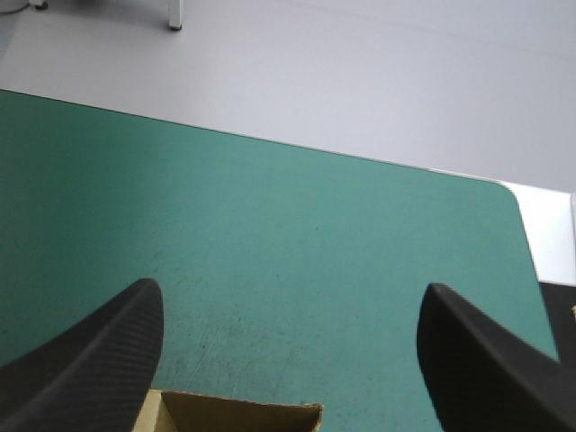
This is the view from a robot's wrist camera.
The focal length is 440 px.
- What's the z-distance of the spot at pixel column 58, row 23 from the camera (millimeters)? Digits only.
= 745
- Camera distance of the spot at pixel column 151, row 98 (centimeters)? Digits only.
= 68.3
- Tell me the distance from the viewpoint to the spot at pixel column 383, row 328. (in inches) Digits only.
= 20.8
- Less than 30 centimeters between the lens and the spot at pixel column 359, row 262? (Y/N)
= N.
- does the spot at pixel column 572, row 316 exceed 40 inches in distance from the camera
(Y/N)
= N.
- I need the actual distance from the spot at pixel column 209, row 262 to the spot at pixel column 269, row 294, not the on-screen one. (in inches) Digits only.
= 3.3
